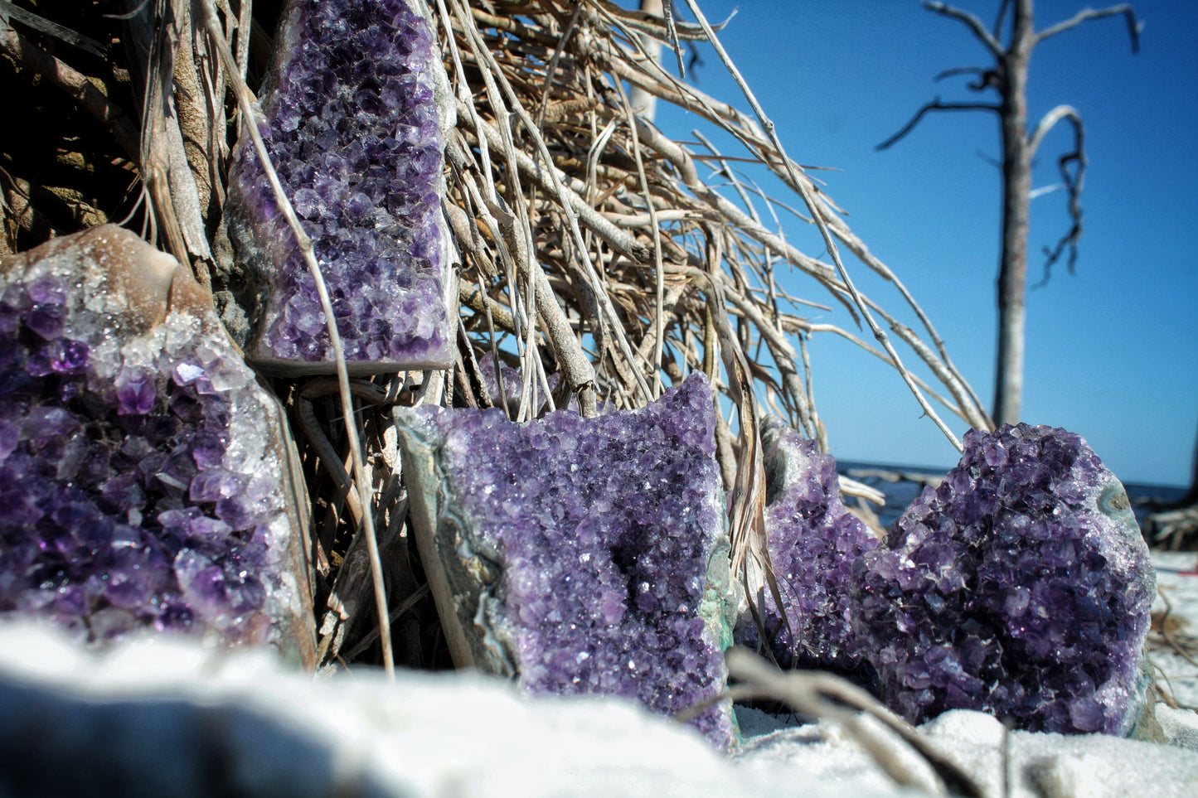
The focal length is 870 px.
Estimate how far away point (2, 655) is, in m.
0.19
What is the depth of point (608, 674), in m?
0.31
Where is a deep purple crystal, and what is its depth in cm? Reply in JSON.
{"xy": [598, 545], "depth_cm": 33.7}
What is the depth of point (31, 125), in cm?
40.8
